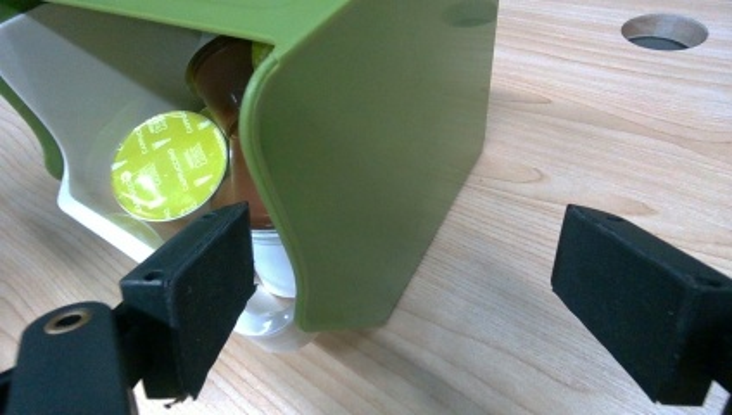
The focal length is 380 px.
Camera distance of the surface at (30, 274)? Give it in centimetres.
21.6 cm
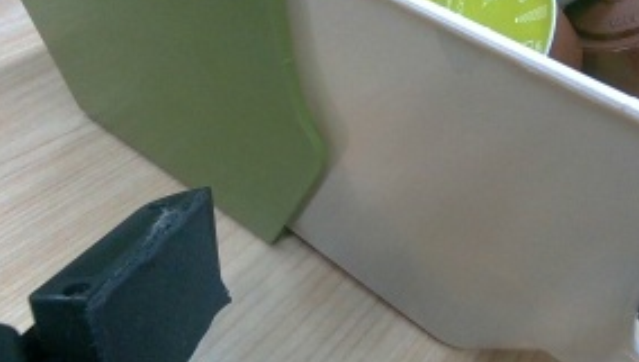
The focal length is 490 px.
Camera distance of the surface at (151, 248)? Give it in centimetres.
7.6 cm
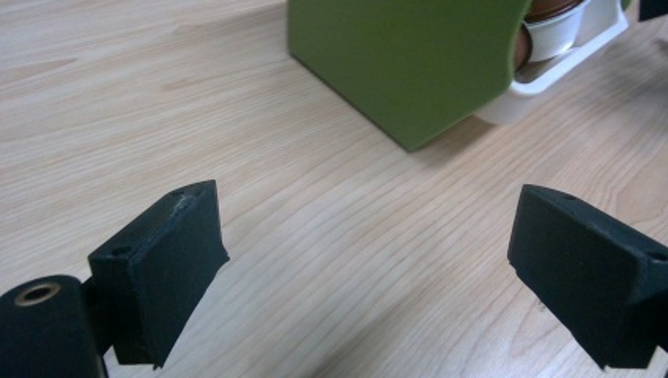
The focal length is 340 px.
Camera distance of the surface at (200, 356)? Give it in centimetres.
12.6 cm
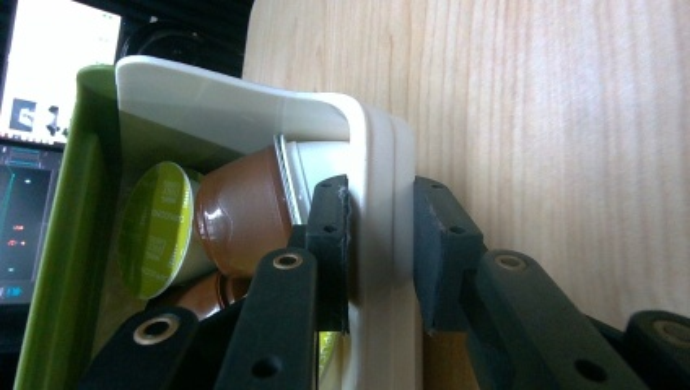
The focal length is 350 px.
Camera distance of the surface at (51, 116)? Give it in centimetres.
114.7 cm
